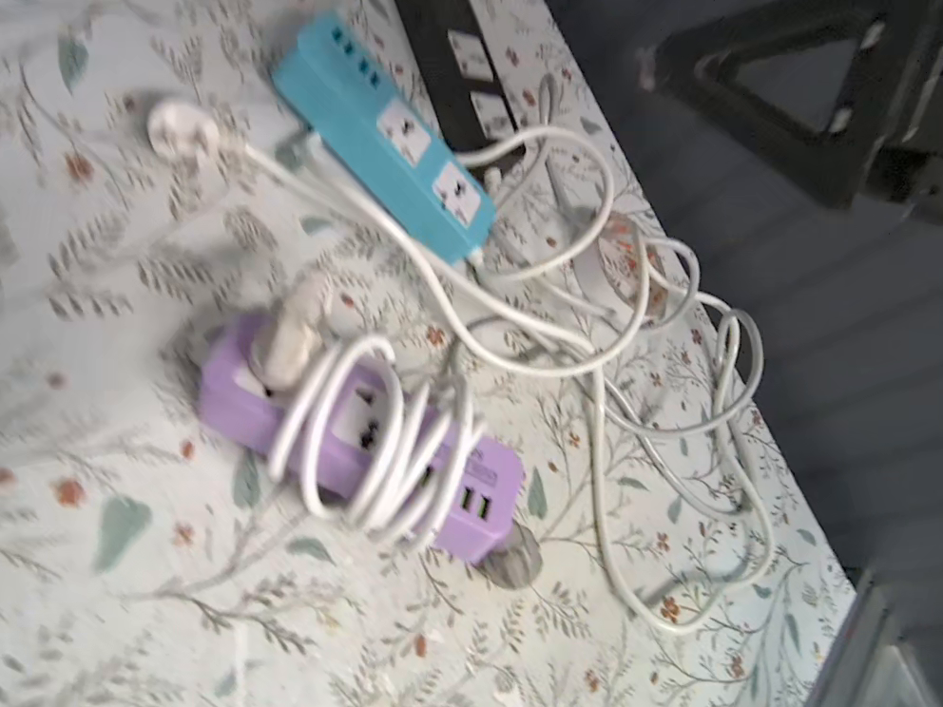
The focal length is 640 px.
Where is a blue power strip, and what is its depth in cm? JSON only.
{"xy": [330, 77], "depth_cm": 37.2}
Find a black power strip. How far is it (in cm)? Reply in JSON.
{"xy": [456, 66], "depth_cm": 46.8}
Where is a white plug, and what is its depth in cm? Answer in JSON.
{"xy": [184, 129], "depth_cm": 32.9}
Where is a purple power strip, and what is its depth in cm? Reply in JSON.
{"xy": [241, 410], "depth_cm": 28.9}
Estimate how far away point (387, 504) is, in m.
0.284
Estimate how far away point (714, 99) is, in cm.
21.5
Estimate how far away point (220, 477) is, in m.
0.307
